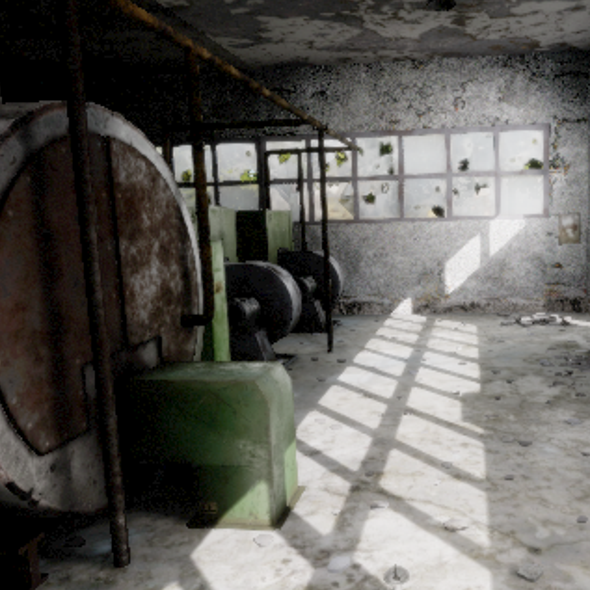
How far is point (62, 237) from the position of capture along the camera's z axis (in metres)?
5.14

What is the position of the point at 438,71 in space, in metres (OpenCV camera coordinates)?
(3.94, -5.98, 15.63)

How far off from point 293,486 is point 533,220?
1213 cm

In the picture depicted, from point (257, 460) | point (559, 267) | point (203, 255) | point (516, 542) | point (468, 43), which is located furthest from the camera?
point (559, 267)

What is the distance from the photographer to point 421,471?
20.2 ft

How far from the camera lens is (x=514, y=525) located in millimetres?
4864

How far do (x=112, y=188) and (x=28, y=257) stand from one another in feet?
4.16

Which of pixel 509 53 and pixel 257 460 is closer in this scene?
pixel 257 460

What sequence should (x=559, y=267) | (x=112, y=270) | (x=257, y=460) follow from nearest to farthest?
1. (x=257, y=460)
2. (x=112, y=270)
3. (x=559, y=267)

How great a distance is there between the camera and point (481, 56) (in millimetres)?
15253

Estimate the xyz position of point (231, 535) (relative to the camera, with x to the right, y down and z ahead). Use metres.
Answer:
(-0.49, 2.08, 5.29)

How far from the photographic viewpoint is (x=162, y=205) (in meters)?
6.64

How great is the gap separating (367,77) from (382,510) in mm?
13448

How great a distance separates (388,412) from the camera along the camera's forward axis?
8.19m

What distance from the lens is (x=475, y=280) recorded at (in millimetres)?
15999

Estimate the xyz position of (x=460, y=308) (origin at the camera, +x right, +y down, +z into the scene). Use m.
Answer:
(4.75, 0.38, 16.21)

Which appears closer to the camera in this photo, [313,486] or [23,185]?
[23,185]

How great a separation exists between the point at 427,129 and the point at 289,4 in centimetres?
552

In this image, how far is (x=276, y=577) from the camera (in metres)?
4.56

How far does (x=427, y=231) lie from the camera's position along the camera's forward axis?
16.2m

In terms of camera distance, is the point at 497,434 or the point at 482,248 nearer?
the point at 497,434

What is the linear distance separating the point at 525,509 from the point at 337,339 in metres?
8.59

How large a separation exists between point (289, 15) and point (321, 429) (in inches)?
353
